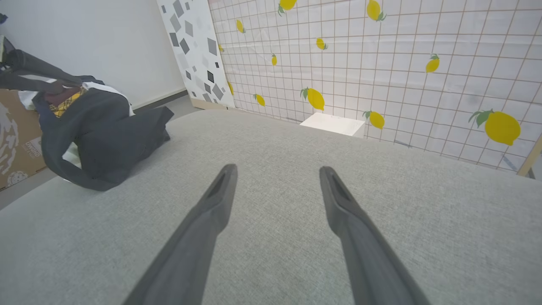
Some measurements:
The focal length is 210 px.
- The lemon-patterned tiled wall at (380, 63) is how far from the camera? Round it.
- 25 inches.
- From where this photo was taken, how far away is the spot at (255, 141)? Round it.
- 13 inches.
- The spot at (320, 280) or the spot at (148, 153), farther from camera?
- The spot at (148, 153).
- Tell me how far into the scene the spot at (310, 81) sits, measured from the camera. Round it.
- 32 inches.
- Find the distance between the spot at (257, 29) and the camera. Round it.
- 34 inches.
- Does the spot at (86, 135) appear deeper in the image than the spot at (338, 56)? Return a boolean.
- False
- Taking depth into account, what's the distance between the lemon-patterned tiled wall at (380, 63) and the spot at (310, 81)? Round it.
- 10 inches.
